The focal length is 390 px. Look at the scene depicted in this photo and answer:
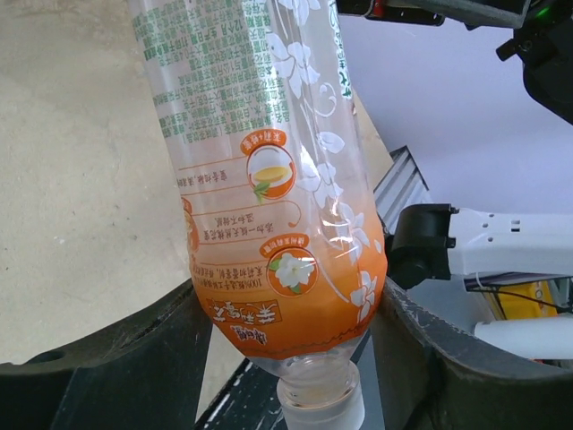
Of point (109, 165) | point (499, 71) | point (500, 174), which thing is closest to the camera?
point (109, 165)

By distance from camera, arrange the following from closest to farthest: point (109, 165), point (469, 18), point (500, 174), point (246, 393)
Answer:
1. point (469, 18)
2. point (109, 165)
3. point (246, 393)
4. point (500, 174)

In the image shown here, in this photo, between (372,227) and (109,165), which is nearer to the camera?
(372,227)

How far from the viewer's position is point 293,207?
0.327 ft

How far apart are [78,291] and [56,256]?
3.1cm

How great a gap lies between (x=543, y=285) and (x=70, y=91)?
944 millimetres

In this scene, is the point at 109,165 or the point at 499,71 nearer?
the point at 109,165

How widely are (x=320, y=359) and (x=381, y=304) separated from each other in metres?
0.03

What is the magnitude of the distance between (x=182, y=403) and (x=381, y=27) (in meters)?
0.68

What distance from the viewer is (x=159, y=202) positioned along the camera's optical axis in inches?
14.55

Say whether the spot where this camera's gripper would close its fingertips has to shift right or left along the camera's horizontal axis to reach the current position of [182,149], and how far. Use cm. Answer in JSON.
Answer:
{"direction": "left", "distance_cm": 3.0}

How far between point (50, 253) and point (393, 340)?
295 millimetres

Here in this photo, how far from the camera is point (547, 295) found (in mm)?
841

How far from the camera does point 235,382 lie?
372mm

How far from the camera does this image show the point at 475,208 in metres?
0.71

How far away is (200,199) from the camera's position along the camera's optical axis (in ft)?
0.34

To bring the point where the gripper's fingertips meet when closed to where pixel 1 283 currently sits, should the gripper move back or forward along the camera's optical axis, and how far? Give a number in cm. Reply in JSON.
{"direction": "forward", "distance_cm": 12.7}

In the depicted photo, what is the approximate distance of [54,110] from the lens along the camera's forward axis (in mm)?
327

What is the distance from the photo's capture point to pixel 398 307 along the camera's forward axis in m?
0.10

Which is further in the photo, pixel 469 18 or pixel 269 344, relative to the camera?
pixel 469 18

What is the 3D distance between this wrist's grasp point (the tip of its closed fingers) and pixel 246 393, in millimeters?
274

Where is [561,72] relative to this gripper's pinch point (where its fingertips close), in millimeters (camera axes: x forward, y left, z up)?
(73, -164, 112)

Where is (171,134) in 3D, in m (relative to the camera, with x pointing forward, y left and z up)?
(0.106, 0.031, 0.021)

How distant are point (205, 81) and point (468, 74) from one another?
0.62m

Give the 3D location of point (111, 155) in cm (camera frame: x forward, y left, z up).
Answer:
(34.9, 15.4, 5.2)

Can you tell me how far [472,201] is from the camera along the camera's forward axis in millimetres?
708

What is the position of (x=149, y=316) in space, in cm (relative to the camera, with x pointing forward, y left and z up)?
(10.0, 3.4, -2.6)
